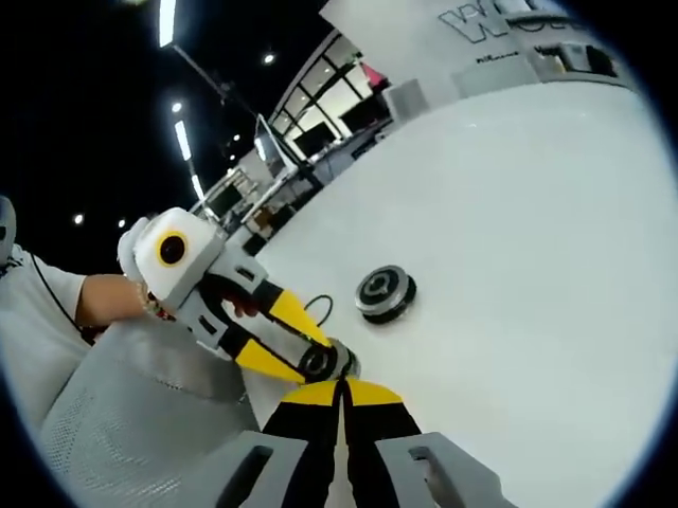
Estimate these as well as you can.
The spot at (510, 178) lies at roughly 6.6in from the camera.
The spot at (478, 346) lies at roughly 3.8in from the camera.
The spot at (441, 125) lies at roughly 19.1in from the camera.
